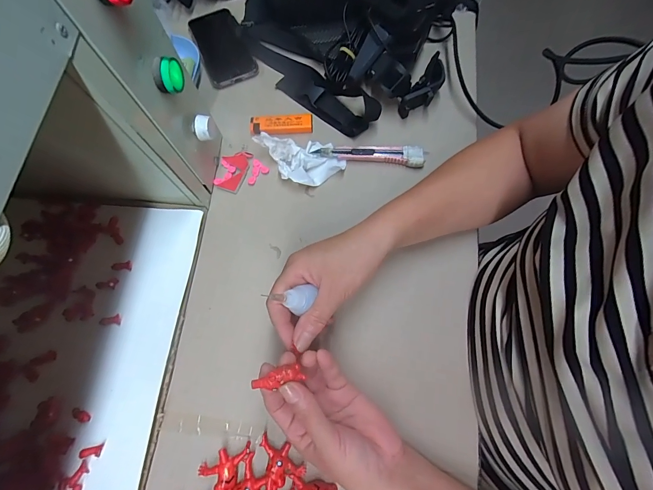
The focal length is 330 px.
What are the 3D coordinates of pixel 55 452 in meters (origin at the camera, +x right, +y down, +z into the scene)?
(-0.253, 0.194, 0.309)

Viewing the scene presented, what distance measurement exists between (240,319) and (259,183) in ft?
0.545

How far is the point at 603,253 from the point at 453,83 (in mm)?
304

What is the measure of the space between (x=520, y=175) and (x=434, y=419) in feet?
0.832

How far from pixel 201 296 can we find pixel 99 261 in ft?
0.406

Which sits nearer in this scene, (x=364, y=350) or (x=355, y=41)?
(x=364, y=350)

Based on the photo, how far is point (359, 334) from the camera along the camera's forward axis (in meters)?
0.353

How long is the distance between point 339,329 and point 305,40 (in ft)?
1.308

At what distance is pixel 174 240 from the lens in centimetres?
37.3

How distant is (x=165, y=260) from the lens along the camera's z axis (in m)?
0.367

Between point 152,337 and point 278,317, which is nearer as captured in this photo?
point 278,317

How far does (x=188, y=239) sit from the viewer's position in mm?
371

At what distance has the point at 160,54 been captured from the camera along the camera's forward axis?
28.6cm

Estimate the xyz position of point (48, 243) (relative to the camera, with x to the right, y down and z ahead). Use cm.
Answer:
(-31.7, -0.2, 37.7)

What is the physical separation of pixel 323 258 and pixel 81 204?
1.034 ft

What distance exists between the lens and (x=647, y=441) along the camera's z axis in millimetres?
179

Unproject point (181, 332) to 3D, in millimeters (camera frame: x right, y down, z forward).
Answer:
(-154, 93, 351)

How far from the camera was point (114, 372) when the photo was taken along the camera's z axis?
332 mm

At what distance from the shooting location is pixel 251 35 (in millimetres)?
485

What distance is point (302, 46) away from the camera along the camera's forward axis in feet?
1.536

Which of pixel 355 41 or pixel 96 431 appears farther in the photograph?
pixel 355 41

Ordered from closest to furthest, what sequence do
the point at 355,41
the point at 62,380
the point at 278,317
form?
the point at 278,317 < the point at 62,380 < the point at 355,41

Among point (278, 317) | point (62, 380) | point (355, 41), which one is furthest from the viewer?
point (355, 41)
